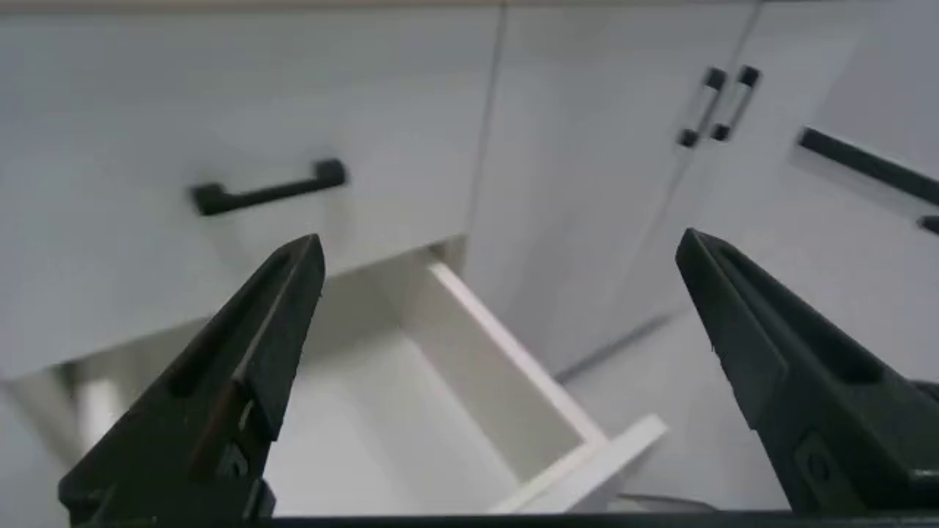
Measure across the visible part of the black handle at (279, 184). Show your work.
Real size ≈ 10.0 cm
Edge pixels: (193, 202), (344, 172)
Apparent size = √((344 - 193)² + (202 - 172)²) = 154 px
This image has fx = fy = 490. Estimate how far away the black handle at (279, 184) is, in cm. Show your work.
Distance = focal length · real size / apparent size = 490 · 10.0 / 154 = 31.8 cm
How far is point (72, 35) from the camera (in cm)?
23.5
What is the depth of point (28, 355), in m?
0.32
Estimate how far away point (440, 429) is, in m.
0.51
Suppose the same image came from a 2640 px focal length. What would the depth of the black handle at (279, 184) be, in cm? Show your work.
Distance = focal length · real size / apparent size = 2640 · 10.0 / 154 = 171.4 cm
